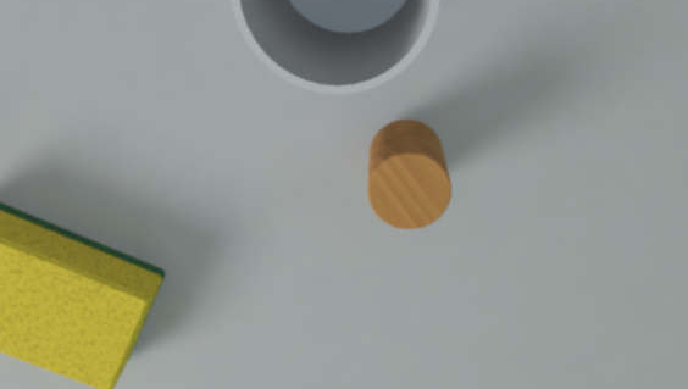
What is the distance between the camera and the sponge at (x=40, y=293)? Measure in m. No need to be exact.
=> 0.38
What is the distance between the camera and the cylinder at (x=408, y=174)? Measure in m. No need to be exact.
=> 0.33
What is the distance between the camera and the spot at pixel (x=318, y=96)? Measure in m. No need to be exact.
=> 0.37
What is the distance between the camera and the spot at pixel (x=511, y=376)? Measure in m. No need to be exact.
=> 0.43
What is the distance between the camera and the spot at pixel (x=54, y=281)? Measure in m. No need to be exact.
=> 0.38
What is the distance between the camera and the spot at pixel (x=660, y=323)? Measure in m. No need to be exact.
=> 0.41
